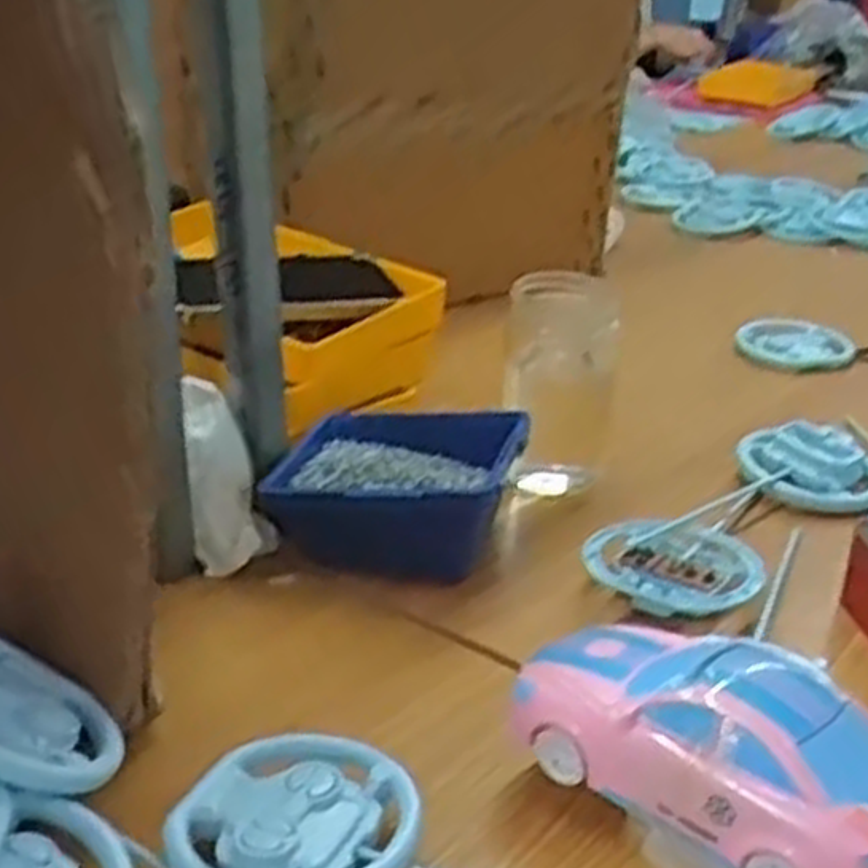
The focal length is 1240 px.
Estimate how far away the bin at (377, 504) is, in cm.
74.3
